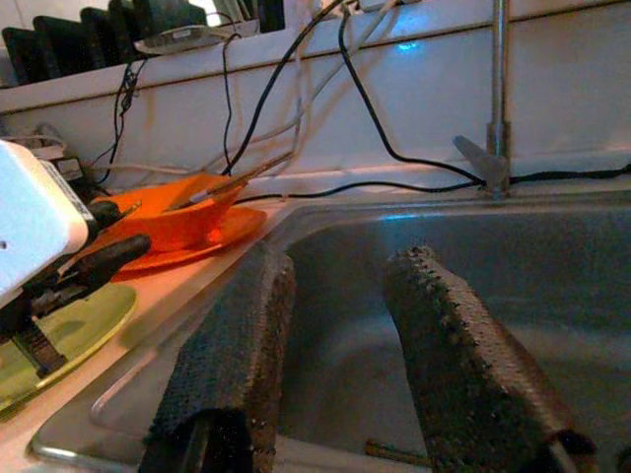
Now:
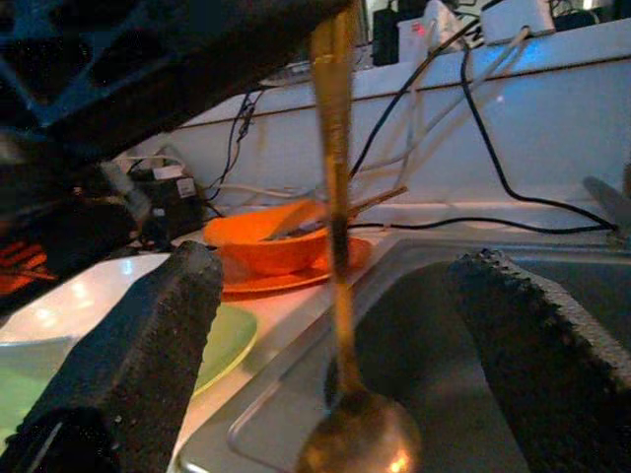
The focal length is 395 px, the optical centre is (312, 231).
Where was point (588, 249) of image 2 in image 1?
[461, 204]
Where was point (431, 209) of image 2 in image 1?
[326, 176]
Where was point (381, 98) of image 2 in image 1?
[267, 66]
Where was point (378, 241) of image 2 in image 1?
[275, 211]
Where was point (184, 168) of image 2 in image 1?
[66, 149]
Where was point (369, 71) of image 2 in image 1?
[254, 38]
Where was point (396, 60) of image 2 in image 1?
[282, 26]
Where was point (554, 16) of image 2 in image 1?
out of view
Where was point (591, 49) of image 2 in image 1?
[452, 17]
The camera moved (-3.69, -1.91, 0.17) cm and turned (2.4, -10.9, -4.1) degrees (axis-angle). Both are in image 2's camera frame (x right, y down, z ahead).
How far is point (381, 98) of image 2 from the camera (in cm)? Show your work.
Same point in image 1: (267, 66)
Lens distortion: small
Corrected for the turn = (267, 66) rotated by (-2.4, 10.9, 4.1) degrees = (354, 85)
Parallax in x = 354 - 381 = -27 px
Pixels from centre = 354 - 312 = 42 px
Depth = (focal length * move right - pixels from centre * move ahead) / parallax = (395 * (-3.69) - 42 * 0.17) / (-27) = (-1457.55 - 7.14) / (-27) = -1464.69 / (-27) = 54.2 cm
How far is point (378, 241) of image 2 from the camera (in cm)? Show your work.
Same point in image 1: (275, 211)
Lens distortion: small
Corrected for the turn = (275, 211) rotated by (-2.4, 10.9, 4.1) degrees = (351, 228)
Parallax in x = 351 - 378 = -27 px
Pixels from centre = 351 - 312 = 39 px
Depth = (focal length * move right - pixels from centre * move ahead) / parallax = (395 * (-3.69) - 39 * 0.17) / (-27) = (-1457.55 - 6.63) / (-27) = -1464.18 / (-27) = 54.2 cm
